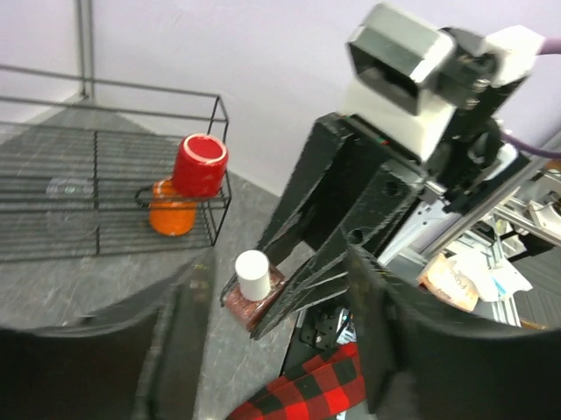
For the spot at 477,51 versus the spot at 160,332, the deeper object is the spot at 477,51.
The distance from the camera to the spot at 165,74 is 83.2 cm.
Going straight from the spot at 24,92 to the spot at 301,314 covers 76.9 cm.
A straight line from the spot at 165,74 to the spot at 160,332 would be 87.6 cm long.
From the lens, the spot at 301,314 is about 69.8 cm away.
The range from the camera to the spot at 169,192 is 61.3 cm.
The spot at 226,272 sits 69.8 cm from the camera.
